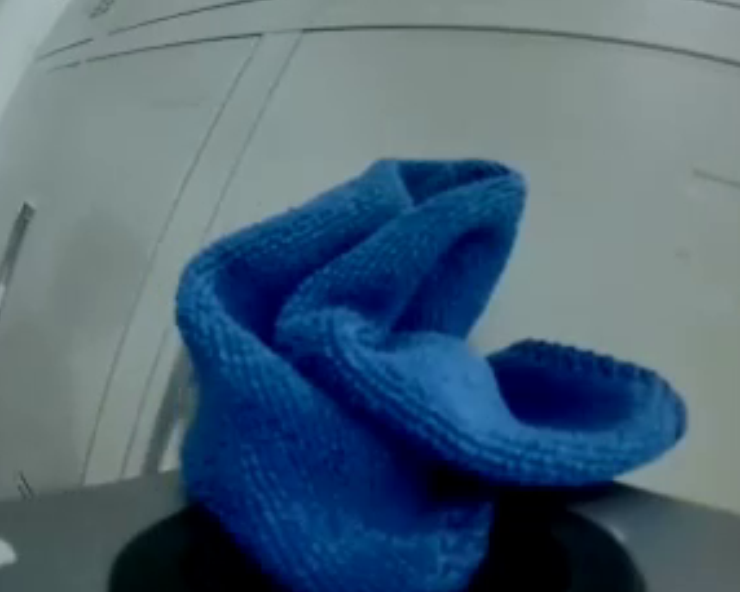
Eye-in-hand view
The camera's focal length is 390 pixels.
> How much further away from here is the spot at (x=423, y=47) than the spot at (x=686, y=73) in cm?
4.4
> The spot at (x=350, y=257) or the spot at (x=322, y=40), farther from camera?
spot at (x=322, y=40)
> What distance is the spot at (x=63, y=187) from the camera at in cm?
25.2
